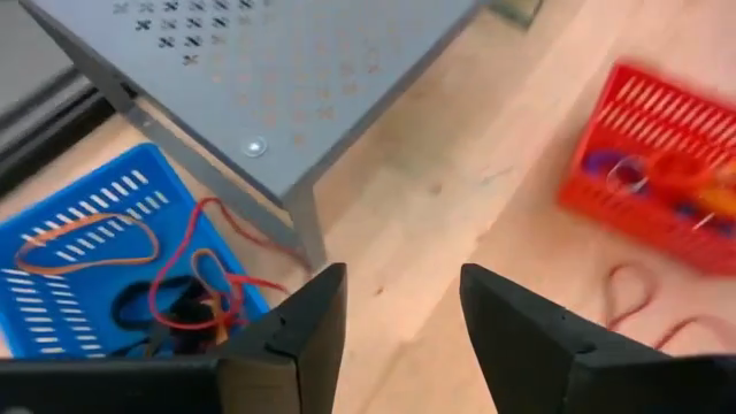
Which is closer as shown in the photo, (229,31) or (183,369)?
(183,369)

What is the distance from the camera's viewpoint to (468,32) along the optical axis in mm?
358

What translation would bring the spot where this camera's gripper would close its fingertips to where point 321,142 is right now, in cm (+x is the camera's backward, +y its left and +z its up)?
(-3.5, 2.9, 4.6)

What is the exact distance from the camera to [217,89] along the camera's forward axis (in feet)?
0.502

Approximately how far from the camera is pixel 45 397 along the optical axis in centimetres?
3.5

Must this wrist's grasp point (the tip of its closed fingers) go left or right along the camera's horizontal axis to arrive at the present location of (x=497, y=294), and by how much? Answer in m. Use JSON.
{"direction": "right", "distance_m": 0.018}

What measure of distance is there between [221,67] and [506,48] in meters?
0.288

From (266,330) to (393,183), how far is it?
23.4 centimetres

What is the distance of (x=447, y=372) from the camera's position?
0.242 meters

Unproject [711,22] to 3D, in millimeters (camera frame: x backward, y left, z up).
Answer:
(-374, -345, 191)

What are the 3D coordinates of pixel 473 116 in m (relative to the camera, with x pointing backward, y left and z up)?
(-0.320, -0.088, 0.081)

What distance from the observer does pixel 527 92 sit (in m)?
0.332

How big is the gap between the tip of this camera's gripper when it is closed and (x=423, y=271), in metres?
0.161

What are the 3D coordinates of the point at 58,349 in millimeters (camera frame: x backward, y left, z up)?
(-207, 176, -78)

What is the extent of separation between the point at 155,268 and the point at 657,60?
1.551 ft

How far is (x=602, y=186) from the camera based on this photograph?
0.776ft

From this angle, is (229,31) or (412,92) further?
(412,92)

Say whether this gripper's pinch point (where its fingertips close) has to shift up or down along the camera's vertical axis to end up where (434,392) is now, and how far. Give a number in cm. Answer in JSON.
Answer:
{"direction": "down", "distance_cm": 9.7}

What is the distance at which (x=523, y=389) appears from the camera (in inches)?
2.82

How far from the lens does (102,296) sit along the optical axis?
0.821 feet

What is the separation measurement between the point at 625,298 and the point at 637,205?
0.241ft

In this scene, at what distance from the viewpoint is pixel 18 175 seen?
10.85 inches

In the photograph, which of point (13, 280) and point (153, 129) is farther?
point (153, 129)

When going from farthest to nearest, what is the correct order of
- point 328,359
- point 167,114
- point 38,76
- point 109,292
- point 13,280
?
point 38,76, point 109,292, point 13,280, point 167,114, point 328,359

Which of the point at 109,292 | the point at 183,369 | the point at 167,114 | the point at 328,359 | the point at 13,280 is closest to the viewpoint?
the point at 183,369

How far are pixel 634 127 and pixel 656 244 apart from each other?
98 millimetres

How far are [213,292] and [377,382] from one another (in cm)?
12.2
